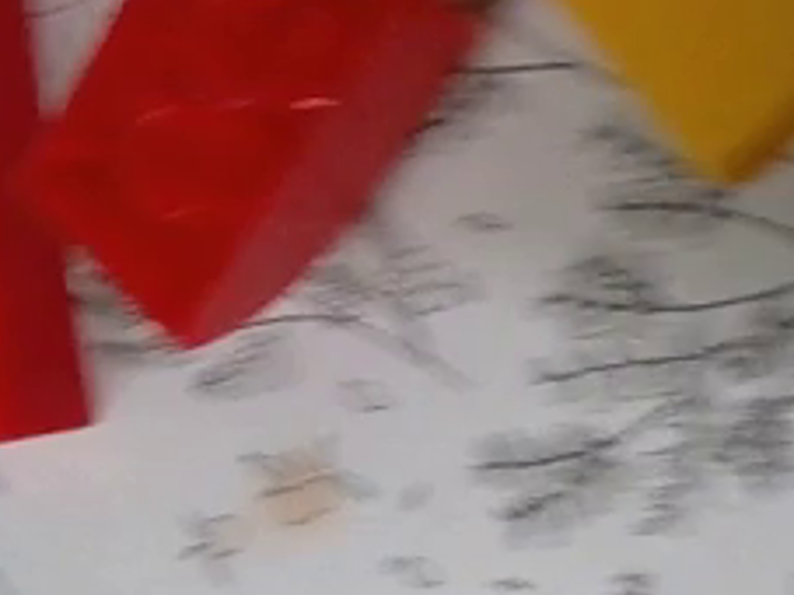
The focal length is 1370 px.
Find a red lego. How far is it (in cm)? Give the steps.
Location: (274, 57)
Endpoints: (111, 28), (367, 199)
Span in pixels = √((367 − 111)² + (199 − 28)²) = 308 px
True span ≈ 3.6 cm
Distance = focal length × true span / span in pixels = 1370 × 3.6 / 308 = 16.0 cm
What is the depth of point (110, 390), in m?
0.196
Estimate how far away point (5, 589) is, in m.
0.211
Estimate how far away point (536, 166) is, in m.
0.161
